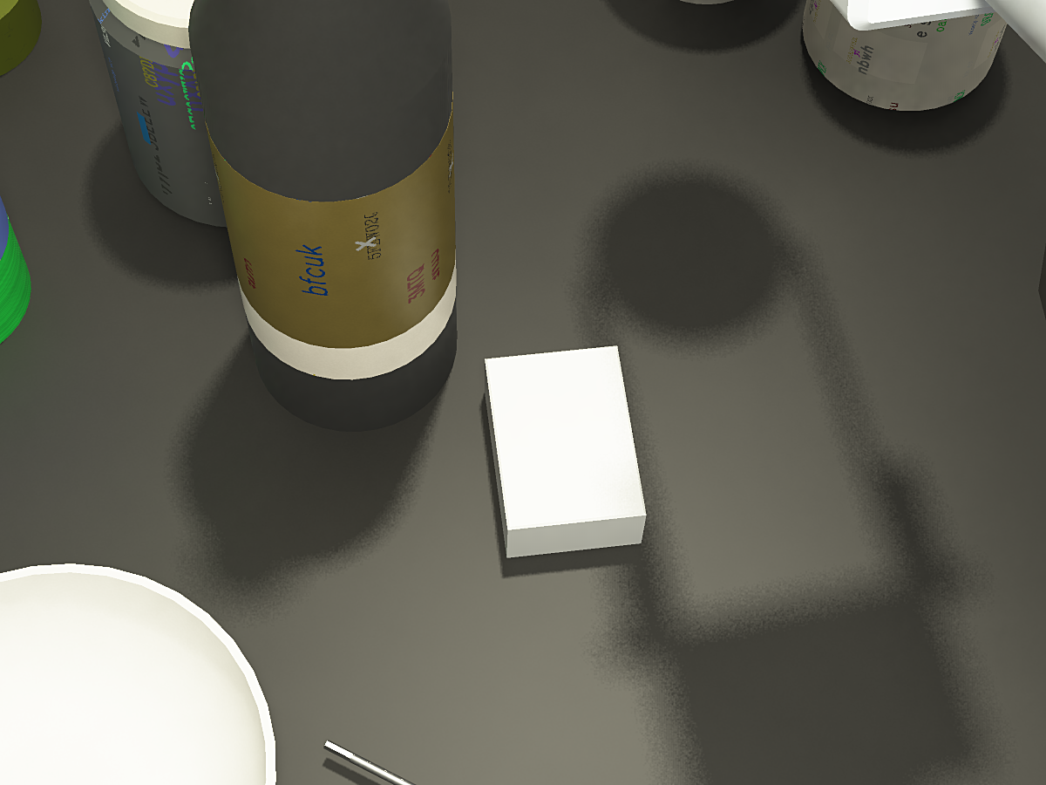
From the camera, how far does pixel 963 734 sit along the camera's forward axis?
2.152 ft

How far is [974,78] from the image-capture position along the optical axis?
2.522 feet

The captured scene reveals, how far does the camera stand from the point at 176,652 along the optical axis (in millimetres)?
639

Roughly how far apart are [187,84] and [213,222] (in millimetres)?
87

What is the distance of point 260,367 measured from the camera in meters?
0.705

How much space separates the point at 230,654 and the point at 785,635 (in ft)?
0.632

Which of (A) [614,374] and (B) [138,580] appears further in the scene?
(A) [614,374]

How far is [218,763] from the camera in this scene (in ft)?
2.071

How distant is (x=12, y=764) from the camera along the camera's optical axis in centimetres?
64.0

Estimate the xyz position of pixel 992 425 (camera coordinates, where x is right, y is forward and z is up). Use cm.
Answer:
(17.3, 71.2, -1.2)

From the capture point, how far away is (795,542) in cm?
68.8

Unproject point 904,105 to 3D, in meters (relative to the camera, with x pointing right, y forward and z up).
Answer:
(0.152, 0.768, 0.114)

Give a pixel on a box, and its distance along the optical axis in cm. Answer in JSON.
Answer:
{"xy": [563, 452], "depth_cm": 67.5}

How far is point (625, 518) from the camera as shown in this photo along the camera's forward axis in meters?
0.665

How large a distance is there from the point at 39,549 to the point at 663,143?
288 mm

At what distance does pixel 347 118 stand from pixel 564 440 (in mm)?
177

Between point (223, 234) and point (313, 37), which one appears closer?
point (313, 37)

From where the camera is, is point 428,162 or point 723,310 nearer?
point 428,162
